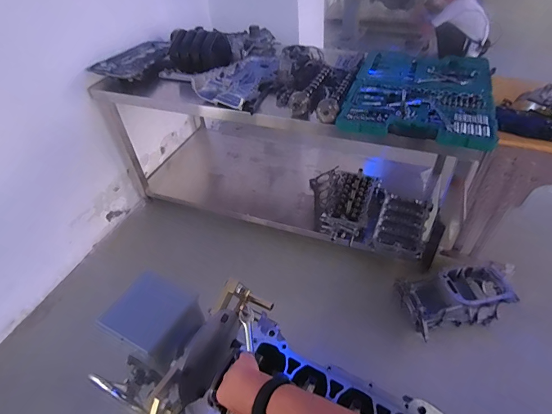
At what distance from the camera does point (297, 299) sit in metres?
1.777

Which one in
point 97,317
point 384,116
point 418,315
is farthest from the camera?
point 97,317

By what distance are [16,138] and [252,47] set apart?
119.3cm

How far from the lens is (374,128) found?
120.2cm

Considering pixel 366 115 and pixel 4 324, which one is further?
pixel 4 324

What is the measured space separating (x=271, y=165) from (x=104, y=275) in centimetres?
111.8

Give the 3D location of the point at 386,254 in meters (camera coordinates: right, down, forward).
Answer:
(0.518, 0.219, 1.594)

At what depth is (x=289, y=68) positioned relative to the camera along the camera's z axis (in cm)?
152.2

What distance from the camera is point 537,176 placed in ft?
4.128

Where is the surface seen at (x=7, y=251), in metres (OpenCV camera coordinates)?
(-1.215, 0.202, 1.601)

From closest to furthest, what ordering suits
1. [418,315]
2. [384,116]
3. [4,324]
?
[384,116], [418,315], [4,324]

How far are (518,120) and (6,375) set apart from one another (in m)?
2.358

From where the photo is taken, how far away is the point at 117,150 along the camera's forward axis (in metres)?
1.866

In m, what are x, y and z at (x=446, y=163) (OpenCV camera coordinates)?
(0.919, -0.235, 1.832)

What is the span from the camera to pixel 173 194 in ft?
7.140

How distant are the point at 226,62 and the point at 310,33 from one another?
2.954 feet

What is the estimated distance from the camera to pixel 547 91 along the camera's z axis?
4.079 feet

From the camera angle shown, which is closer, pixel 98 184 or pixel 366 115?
pixel 366 115

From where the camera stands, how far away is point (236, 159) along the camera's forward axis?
2241 mm

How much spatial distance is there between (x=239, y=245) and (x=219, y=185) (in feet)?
1.516

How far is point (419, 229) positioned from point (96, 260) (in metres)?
1.675

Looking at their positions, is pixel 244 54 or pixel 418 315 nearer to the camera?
pixel 418 315

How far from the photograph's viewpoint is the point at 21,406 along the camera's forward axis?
1.578 metres
